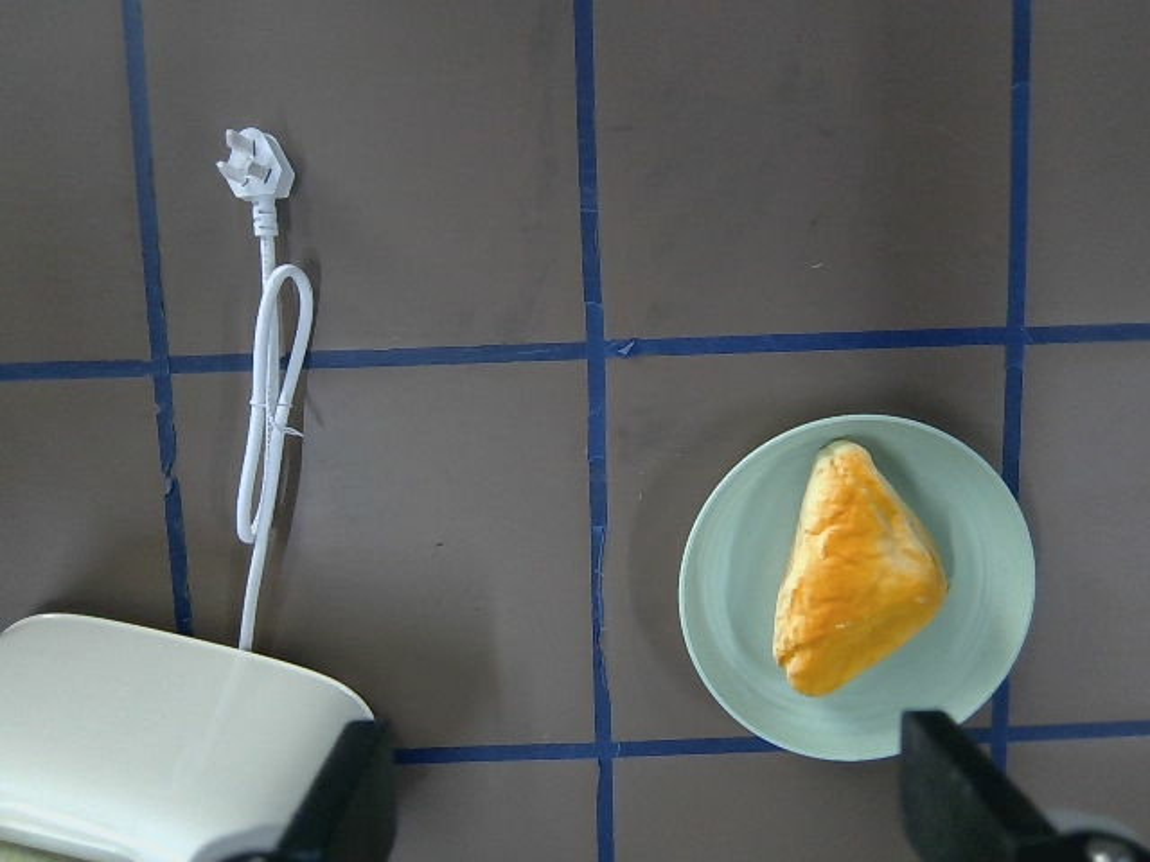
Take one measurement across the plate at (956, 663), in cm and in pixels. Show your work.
True size ≈ 19.8 cm
Edge pixels: (695, 665), (1017, 505)
Size in pixels = √((1017 − 695)² + (665 − 505)²) = 360 px
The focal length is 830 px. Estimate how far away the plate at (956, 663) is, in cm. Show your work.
Depth = focal length × true size ÷ size in pixels = 830 × 19.8 ÷ 360 = 45.6 cm
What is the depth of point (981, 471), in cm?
45.3
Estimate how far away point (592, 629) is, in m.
0.49
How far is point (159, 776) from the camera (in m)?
0.36
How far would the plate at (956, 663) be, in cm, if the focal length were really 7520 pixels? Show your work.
Depth = focal length × true size ÷ size in pixels = 7520 × 19.8 ÷ 360 = 413.6 cm
